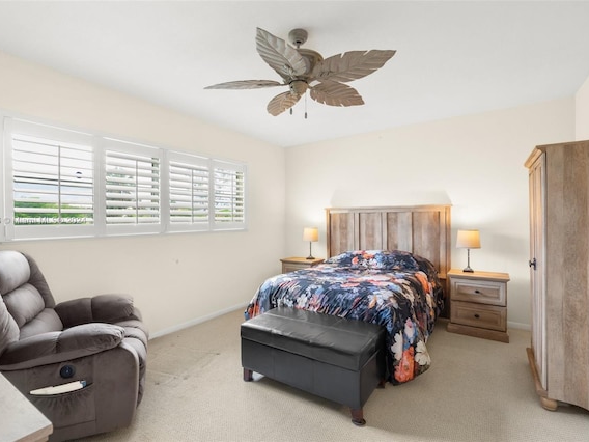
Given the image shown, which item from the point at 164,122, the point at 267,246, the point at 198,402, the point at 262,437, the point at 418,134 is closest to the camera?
the point at 262,437

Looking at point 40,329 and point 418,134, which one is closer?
point 40,329

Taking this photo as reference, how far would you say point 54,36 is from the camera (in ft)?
6.88

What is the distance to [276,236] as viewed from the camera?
518cm

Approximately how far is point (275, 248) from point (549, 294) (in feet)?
12.1

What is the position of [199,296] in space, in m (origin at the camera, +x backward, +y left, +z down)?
(-3.82, 1.20, 0.95)

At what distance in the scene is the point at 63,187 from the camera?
8.54 feet

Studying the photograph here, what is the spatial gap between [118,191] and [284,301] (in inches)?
77.6

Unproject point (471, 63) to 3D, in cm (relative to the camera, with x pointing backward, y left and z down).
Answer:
(-257, -145, -129)

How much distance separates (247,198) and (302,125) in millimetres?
1329

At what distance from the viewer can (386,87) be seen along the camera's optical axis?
9.84 feet

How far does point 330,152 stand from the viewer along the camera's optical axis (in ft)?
16.0

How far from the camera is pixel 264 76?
274 cm

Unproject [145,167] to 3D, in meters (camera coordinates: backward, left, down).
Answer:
(-3.22, 1.59, -0.57)

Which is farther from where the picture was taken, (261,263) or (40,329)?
(261,263)

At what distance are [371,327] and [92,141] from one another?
2.93m

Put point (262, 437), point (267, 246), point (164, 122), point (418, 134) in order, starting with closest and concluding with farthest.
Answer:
point (262, 437)
point (164, 122)
point (418, 134)
point (267, 246)

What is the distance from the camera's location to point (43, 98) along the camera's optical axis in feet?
8.19

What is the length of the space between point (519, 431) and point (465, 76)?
8.92ft

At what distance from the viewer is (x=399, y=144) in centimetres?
430

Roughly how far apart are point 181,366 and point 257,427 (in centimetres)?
106

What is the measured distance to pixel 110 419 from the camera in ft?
5.74
